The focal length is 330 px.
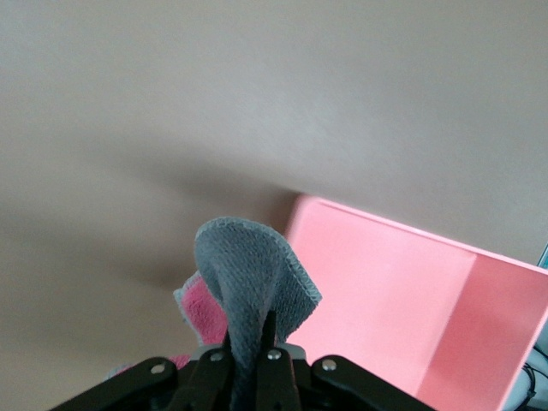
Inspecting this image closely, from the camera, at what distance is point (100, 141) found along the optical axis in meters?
0.353

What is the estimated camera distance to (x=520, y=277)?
337 millimetres

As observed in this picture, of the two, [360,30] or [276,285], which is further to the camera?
[360,30]

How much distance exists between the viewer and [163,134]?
353 millimetres

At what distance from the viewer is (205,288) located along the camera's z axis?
0.174 meters

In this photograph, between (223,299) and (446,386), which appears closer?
(223,299)

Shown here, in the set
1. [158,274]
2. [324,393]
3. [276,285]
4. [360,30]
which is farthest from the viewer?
[158,274]

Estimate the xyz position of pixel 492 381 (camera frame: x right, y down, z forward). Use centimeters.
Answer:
(22.6, 18.3, 34.3)

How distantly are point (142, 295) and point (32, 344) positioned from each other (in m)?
0.147

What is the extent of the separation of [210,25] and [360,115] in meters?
0.181

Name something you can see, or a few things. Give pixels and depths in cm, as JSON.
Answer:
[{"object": "bin", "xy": [411, 309], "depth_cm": 39.3}, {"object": "cloth", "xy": [250, 270], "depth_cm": 13.8}]

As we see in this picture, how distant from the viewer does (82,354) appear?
39.3cm

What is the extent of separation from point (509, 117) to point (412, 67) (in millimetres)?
122

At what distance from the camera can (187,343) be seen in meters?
0.395

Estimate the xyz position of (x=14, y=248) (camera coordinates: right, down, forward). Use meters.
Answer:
(-0.295, 0.047, 0.369)

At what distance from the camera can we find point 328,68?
34.7 centimetres

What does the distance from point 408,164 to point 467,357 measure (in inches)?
8.96

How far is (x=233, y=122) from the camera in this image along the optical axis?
35.4cm
